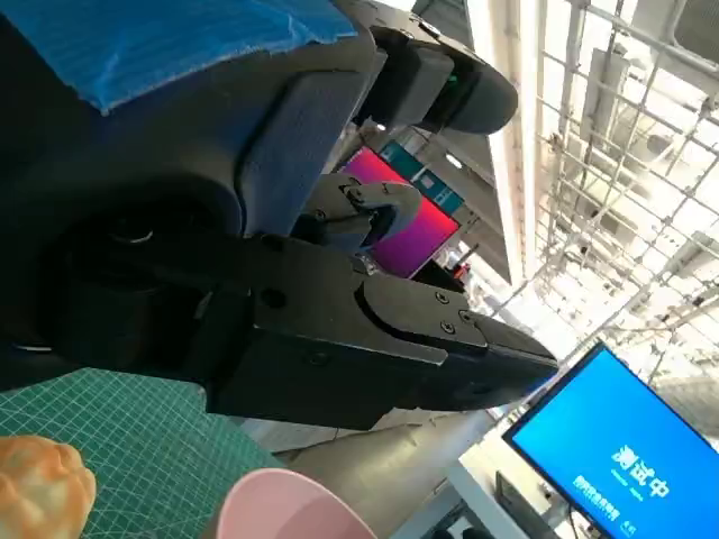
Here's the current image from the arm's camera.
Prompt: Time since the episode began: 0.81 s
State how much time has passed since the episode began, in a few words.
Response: 0.81 s

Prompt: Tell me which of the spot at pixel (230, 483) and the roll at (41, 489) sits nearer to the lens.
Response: The roll at (41, 489)

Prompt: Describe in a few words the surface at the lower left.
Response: A green mat with grid lines

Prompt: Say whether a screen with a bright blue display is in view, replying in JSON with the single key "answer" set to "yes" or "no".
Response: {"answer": "yes"}

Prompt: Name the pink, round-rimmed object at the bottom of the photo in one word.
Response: Cup

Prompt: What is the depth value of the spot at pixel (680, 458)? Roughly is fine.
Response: 100 centimeters

